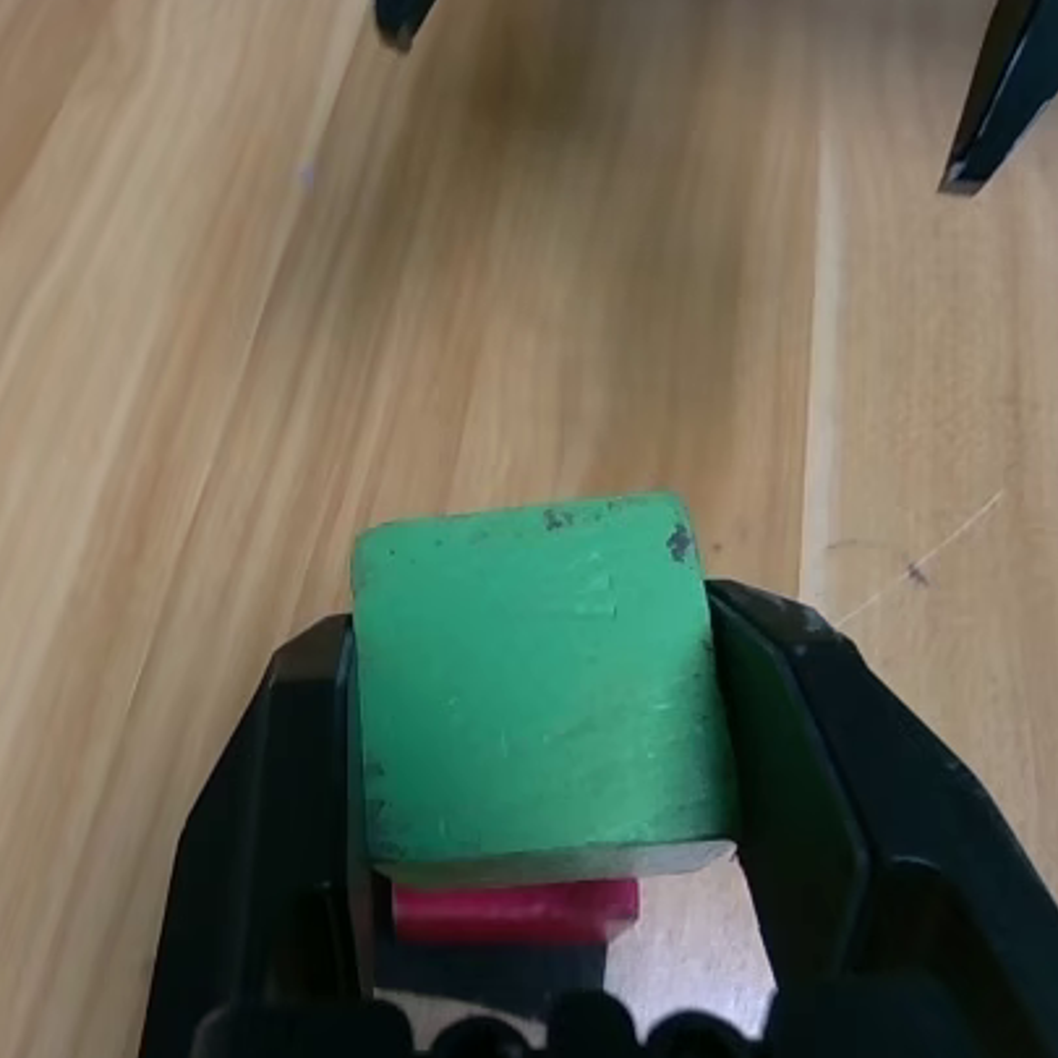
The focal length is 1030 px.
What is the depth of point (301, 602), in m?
0.23
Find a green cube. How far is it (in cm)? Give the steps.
Pixel: (539, 675)
Edge pixels: (525, 507), (556, 879)
Span in pixels = sqrt((556 - 525)^2 + (879 - 507)^2) = 373 px
Actual span: about 4.6 cm
Depth = focal length * actual span / span in pixels = 1030 * 4.6 / 373 = 12.7 cm
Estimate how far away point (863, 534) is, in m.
0.23
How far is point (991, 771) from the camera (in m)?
0.21
